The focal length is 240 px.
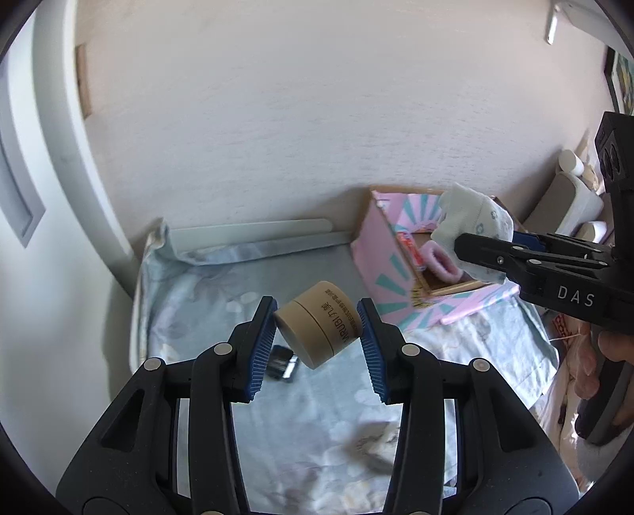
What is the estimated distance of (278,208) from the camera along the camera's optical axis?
1.060 feet

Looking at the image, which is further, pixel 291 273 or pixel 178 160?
pixel 291 273

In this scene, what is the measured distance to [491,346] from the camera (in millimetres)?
277

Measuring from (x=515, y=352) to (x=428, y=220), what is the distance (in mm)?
284

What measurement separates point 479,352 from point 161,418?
0.366 meters

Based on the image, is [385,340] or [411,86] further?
[411,86]

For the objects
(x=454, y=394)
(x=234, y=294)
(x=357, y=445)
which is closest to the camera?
(x=454, y=394)

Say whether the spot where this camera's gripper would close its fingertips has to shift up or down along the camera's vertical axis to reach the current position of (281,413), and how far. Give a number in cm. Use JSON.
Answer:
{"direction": "down", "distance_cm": 13.0}

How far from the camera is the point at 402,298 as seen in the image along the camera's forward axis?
0.261 metres

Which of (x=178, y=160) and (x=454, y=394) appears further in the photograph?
(x=178, y=160)

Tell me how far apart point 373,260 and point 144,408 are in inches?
11.31

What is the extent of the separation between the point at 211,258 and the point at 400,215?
0.975 ft

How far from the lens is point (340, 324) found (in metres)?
0.104

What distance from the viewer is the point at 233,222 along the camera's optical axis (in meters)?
0.316

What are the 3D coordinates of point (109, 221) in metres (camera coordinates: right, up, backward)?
(-0.262, 0.045, -0.227)

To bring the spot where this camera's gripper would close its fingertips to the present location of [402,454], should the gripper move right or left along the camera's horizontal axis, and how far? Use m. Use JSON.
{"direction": "right", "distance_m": 0.021}

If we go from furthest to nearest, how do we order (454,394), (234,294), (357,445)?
(234,294) → (357,445) → (454,394)

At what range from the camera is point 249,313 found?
275mm

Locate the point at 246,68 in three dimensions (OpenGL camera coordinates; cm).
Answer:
(-6.6, 18.0, -17.6)

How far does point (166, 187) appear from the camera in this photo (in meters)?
0.244

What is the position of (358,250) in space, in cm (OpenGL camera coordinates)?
(5.9, 0.9, -33.5)

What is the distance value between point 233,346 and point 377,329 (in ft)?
0.183

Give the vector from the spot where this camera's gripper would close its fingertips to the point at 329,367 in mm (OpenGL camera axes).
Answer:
(16, -88, -119)

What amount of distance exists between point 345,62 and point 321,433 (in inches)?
15.45

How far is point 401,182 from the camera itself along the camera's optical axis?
1.142ft

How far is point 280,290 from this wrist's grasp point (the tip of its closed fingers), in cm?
17.5

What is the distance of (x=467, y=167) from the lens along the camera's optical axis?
1.188 feet
